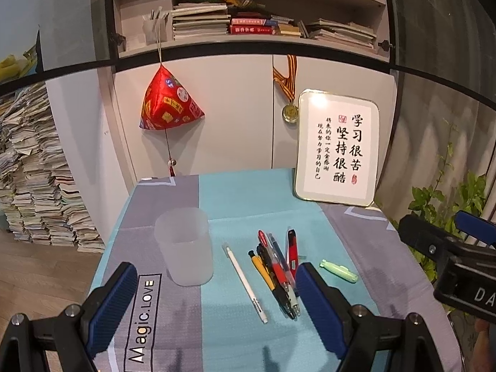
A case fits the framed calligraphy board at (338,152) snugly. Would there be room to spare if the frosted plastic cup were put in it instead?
yes
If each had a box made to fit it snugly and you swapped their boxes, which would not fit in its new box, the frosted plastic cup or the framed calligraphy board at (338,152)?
the framed calligraphy board
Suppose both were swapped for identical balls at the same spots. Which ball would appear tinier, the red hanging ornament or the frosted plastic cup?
the red hanging ornament
